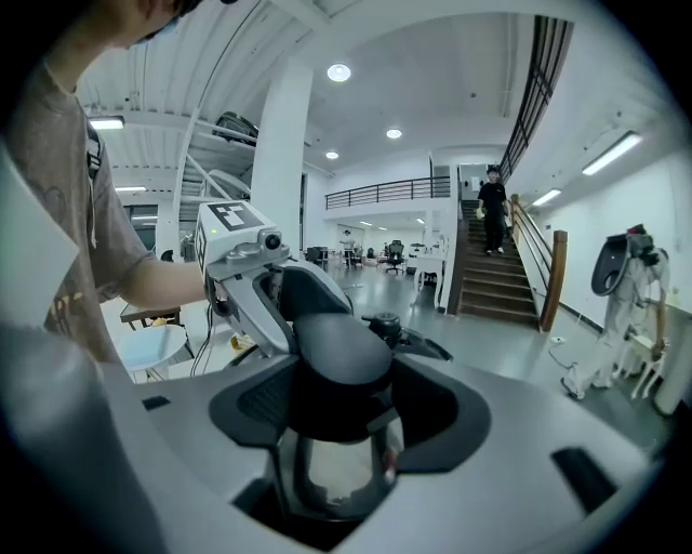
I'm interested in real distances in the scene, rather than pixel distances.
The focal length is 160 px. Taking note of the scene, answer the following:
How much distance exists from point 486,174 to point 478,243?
4625 millimetres

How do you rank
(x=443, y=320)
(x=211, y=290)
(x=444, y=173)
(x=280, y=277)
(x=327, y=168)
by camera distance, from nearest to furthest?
1. (x=211, y=290)
2. (x=280, y=277)
3. (x=443, y=320)
4. (x=444, y=173)
5. (x=327, y=168)

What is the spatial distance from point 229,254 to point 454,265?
2.363 m

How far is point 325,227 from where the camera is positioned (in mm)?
7476

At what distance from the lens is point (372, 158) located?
6.237 metres

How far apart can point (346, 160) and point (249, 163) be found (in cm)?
685.7

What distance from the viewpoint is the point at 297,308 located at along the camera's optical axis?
0.198 meters

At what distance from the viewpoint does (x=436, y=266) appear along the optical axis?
7.319 ft

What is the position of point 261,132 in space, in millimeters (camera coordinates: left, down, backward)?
(557, -922, -796)

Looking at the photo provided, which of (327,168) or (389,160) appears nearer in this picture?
(389,160)

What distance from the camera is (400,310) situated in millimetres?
2262

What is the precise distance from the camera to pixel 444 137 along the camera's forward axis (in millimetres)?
4291

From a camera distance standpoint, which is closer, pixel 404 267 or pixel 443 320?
pixel 443 320

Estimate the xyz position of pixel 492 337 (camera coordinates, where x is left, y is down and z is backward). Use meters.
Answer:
(-1.625, 0.711, -1.376)

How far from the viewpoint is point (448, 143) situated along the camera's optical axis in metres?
4.490

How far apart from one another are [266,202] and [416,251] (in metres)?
5.242

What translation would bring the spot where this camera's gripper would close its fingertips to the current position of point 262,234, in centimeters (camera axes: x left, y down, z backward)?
(9.0, -9.8, -6.7)

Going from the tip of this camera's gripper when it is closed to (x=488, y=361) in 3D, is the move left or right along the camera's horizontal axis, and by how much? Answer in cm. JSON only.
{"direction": "right", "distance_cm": 124.8}

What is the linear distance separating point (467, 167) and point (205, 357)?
343.66 inches

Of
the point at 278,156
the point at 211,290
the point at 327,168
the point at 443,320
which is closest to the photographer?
the point at 211,290

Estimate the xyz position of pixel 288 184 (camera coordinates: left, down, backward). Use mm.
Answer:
(354, -542, -894)

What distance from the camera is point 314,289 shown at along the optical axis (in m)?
0.184

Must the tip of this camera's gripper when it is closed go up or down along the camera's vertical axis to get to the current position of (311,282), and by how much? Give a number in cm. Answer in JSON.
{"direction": "up", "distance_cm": 4.2}

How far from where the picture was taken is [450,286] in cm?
198.6

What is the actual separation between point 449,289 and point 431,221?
14.229 ft

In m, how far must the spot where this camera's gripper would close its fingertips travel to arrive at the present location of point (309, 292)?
0.094

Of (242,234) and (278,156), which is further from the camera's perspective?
(278,156)
